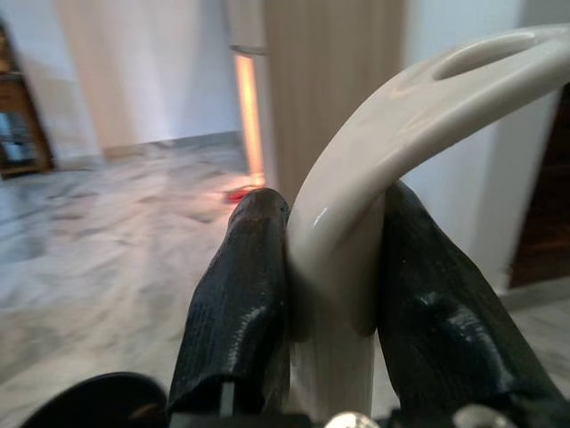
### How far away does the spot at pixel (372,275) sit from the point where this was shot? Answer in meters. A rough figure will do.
0.07 meters

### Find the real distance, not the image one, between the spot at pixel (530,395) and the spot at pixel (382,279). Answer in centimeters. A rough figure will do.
4 centimeters

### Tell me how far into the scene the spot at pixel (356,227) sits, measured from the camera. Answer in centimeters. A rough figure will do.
6 centimeters

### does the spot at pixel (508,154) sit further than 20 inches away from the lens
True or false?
True

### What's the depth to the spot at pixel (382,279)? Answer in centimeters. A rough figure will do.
7 centimeters

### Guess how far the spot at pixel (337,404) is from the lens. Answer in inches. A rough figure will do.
4 inches

